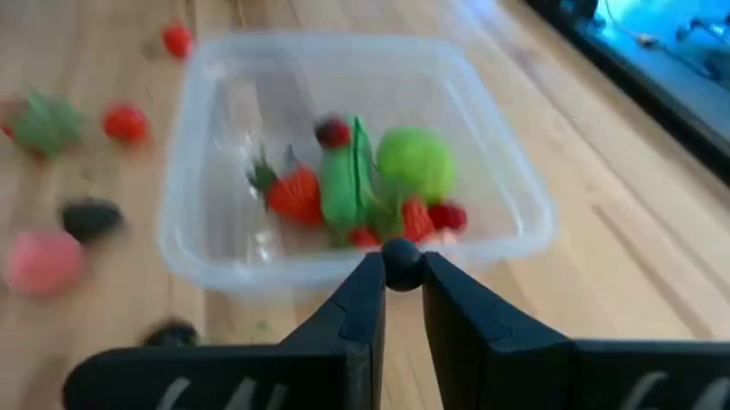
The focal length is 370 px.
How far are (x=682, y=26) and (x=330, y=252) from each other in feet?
11.29

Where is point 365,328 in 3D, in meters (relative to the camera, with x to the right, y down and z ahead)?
(-0.001, 0.021, 0.063)

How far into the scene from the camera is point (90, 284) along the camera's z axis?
187 mm

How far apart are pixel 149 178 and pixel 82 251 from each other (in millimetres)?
62

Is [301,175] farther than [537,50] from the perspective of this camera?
No

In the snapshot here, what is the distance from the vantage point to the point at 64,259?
176mm

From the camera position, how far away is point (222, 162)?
0.22 meters

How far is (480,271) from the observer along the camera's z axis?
0.22 metres

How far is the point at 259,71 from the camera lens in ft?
0.79

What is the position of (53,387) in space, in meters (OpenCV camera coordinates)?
(-0.138, 0.078, 0.158)

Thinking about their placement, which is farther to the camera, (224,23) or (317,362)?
(224,23)

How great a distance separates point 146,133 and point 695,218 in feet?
1.34

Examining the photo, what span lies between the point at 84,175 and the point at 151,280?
3.64 inches

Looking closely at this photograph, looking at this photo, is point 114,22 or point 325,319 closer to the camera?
point 325,319

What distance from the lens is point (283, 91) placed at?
25.4 cm

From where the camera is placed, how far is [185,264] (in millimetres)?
132

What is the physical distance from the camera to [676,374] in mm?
35

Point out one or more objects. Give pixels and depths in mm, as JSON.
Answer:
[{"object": "tupperware", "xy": [501, 160], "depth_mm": 199}, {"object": "produce", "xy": [341, 187], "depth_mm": 205}]
